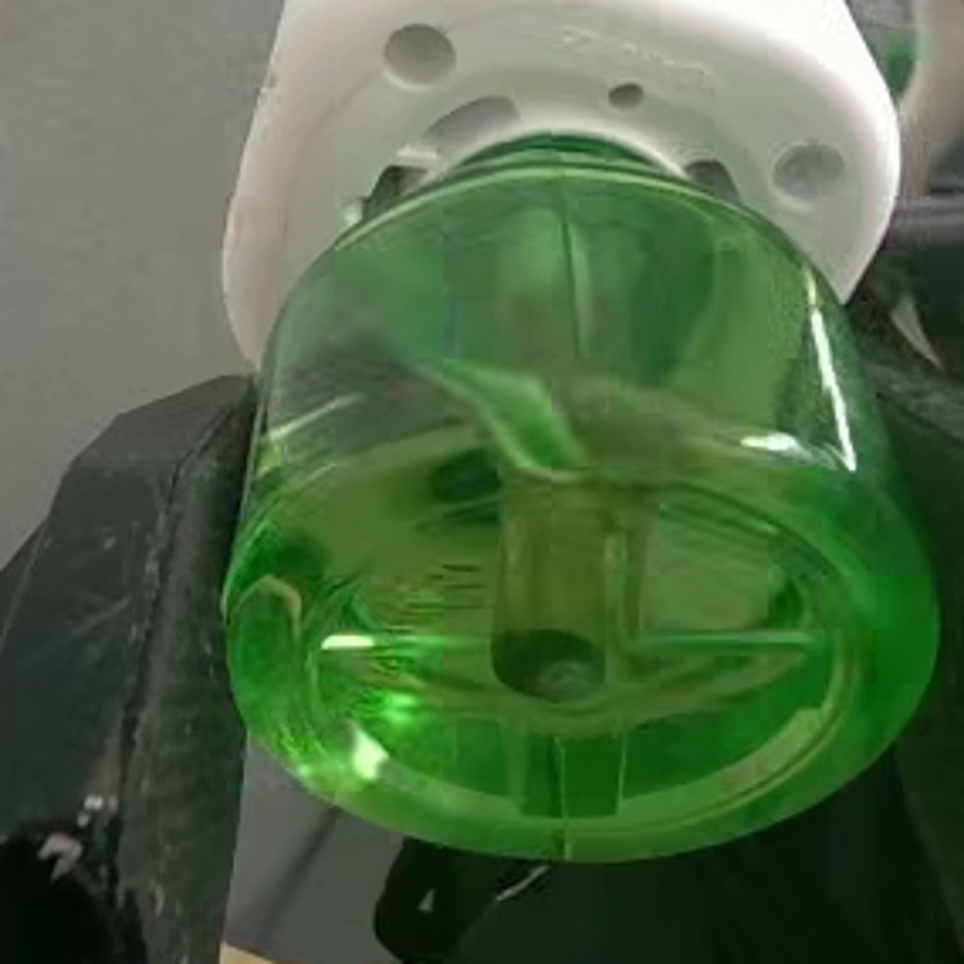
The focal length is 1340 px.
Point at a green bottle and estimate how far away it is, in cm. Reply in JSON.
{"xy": [583, 583], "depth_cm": 7.7}
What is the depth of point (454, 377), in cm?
7.7
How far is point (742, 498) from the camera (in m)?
0.074
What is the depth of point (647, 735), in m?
0.085
